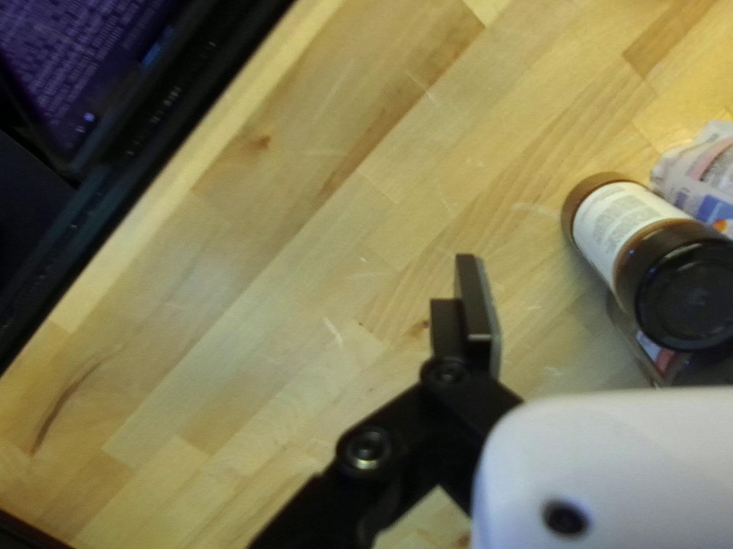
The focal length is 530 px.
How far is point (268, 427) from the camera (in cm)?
34.1
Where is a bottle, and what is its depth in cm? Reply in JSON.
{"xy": [682, 277], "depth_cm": 18.4}
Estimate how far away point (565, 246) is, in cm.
29.5
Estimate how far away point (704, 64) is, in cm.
26.0
